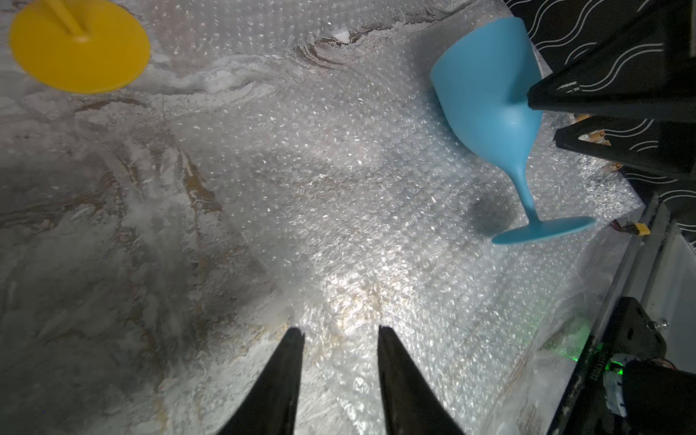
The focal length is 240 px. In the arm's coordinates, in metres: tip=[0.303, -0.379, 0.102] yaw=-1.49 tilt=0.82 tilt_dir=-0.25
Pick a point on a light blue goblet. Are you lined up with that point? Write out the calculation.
Light blue goblet: pixel (484, 73)
Going straight down, the gripper lands at: (303, 319)
Gap right in the picture ≈ 0.131 m
Gap up in the picture ≈ 0.182 m
Picture right, in the arm's axes = (cos(yaw), sin(yaw)) = (cos(-1.49), sin(-1.49)) = (0.081, -0.997)
Picture up, in the arm's axes = (-sin(yaw), cos(yaw)) = (0.997, 0.081)
Move = gap right × picture right + gap up × picture up = 0.131 × (0.081, -0.997) + 0.182 × (0.997, 0.081) = (0.192, -0.116) m
Target = tip + move = (0.303, -0.379) + (0.192, -0.116) = (0.495, -0.495) m
Distance to move = √(0.192² + (-0.116)²) = 0.224 m
Lined up (within 0.02 m)? 0.224 ≥ 0.02, so no
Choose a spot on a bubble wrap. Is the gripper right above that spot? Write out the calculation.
Bubble wrap: pixel (365, 209)
Going straight down, the gripper lands at: (303, 319)
Gap right in the picture ≈ 0.050 m
Gap up in the picture ≈ 0.081 m
Picture right, in the arm's axes = (cos(yaw), sin(yaw)) = (cos(-1.49), sin(-1.49)) = (0.081, -0.997)
Picture up, in the arm's axes = (-sin(yaw), cos(yaw)) = (0.997, 0.081)
Move = gap right × picture right + gap up × picture up = 0.050 × (0.081, -0.997) + 0.081 × (0.997, 0.081) = (0.085, -0.043) m
Target = tip + move = (0.303, -0.379) + (0.085, -0.043) = (0.388, -0.422) m
Distance to move = √(0.085² + (-0.043)²) = 0.095 m
Lined up (within 0.02 m)? 0.095 ≥ 0.02, so no
